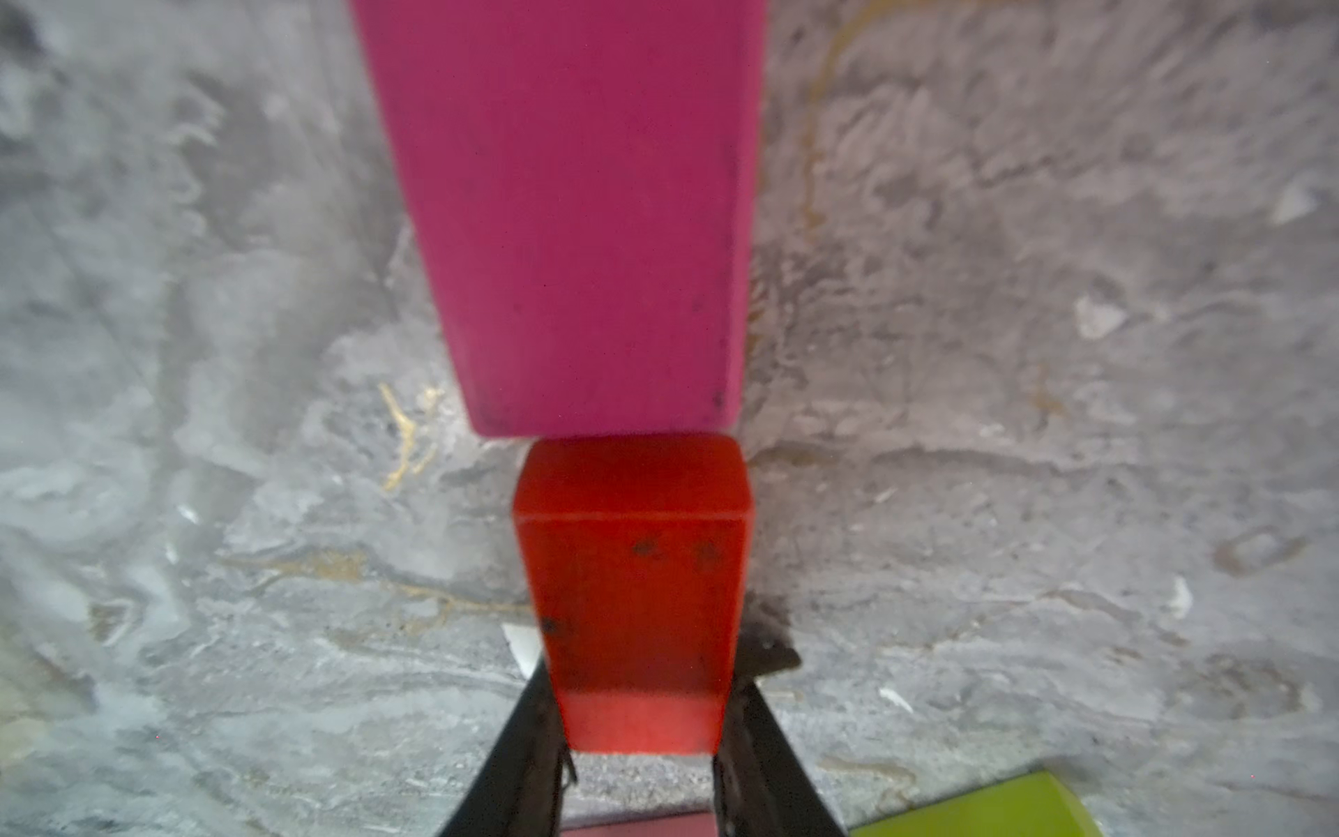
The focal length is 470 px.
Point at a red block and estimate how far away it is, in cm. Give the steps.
Location: (637, 580)
Edges: (531, 595), (743, 595)
Size in pixels = 743 - 531 = 212 px
True size ≈ 2.7 cm
Distance from the camera = focal length × true size / size in pixels = 470 × 2.7 / 212 = 6.0 cm
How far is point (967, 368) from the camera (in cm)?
6.1
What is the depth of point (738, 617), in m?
0.06
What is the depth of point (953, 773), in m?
0.12
